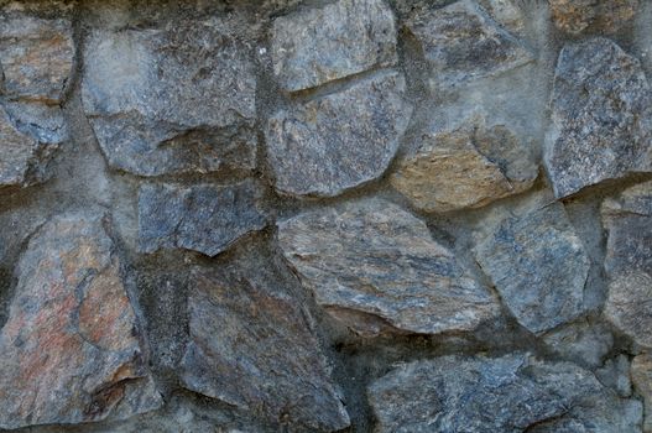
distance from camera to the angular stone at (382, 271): 196 cm.
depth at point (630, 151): 187 cm.
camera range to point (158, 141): 197 cm.
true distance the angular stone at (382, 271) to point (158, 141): 37 cm.
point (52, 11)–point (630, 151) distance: 82 cm.
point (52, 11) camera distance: 196 cm.
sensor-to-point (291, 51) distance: 196 cm.
